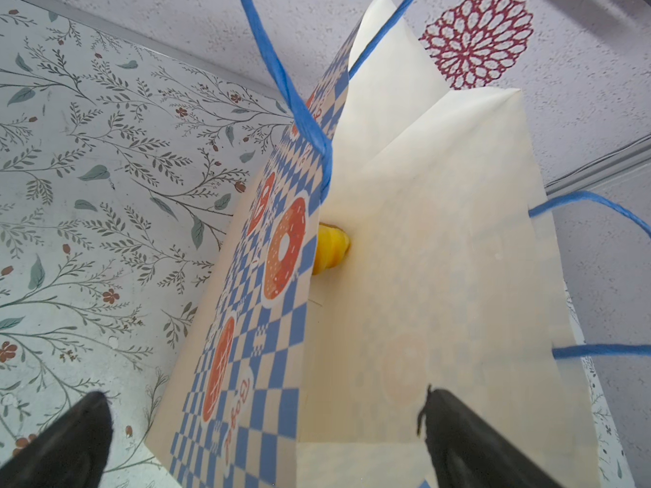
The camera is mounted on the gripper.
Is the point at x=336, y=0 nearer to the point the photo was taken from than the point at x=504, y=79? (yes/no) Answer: yes
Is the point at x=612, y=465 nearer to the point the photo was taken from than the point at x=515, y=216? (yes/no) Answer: no
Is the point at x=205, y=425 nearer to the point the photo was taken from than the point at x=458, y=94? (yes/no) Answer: yes
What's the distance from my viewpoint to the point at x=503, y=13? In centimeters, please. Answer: 48.8 centimeters
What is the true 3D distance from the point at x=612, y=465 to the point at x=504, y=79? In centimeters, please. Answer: 61.4 centimeters
